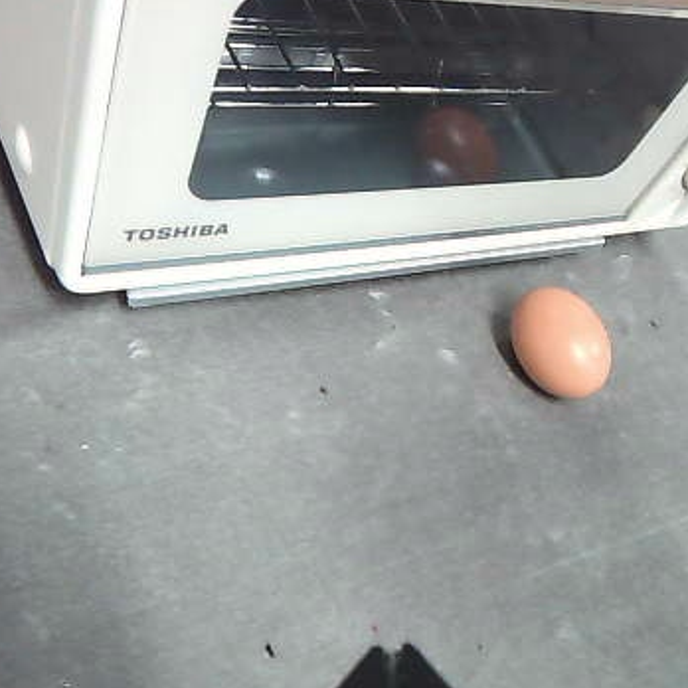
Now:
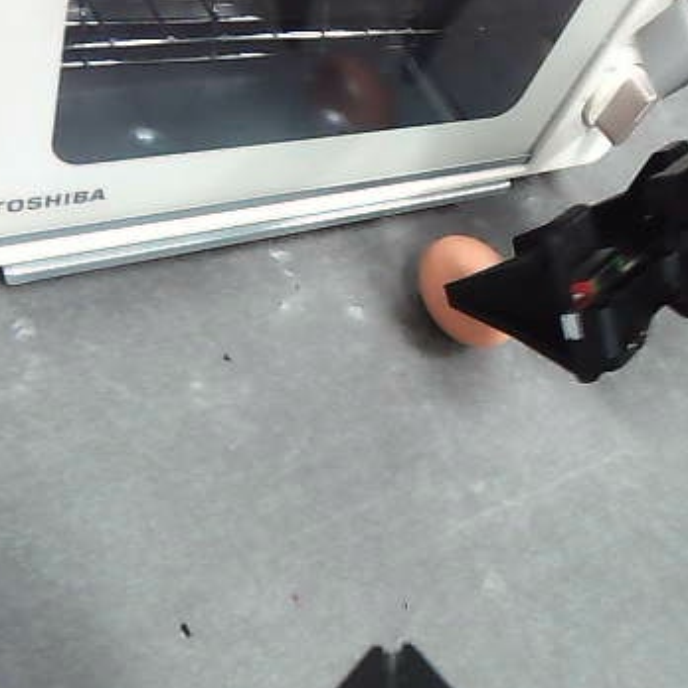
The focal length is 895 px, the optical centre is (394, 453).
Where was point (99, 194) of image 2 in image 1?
[223, 229]
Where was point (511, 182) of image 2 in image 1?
[605, 240]
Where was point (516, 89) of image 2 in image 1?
[621, 152]
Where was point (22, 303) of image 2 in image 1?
[139, 325]
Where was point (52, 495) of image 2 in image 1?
[154, 509]
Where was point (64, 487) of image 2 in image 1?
[165, 502]
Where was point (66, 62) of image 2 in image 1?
[211, 104]
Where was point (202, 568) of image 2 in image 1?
[288, 591]
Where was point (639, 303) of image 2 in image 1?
moved
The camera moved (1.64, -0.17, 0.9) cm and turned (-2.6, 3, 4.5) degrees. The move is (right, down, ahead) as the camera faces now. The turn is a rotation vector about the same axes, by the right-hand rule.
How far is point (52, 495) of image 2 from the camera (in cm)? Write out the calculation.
In image 1: (154, 509)
Lens distortion: small
With the camera's turn undone = (154, 509) rotated by (2.6, -3, -4.5) degrees = (107, 490)
Shift in x = 107 - 52 = 55 px
Pixels from centre = 107 - 394 = -287 px
Depth = (focal length * move right - pixels from centre * move ahead) / shift = (895 * 1.64 - (-287) * 0.9) / 55 = (1467.8 - (-258.3)) / 55 = 1726.1 / 55 = 31.4 cm
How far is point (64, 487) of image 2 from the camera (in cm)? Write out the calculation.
In image 1: (165, 502)
Lens distortion: small
With the camera's turn undone = (165, 502) rotated by (2.6, -3, -4.5) degrees = (118, 482)
Shift in x = 118 - 64 = 54 px
Pixels from centre = 118 - 394 = -276 px
Depth = (focal length * move right - pixels from centre * move ahead) / shift = (895 * 1.64 - (-276) * 0.9) / 54 = (1467.8 - (-248.4)) / 54 = 1716.2 / 54 = 31.8 cm
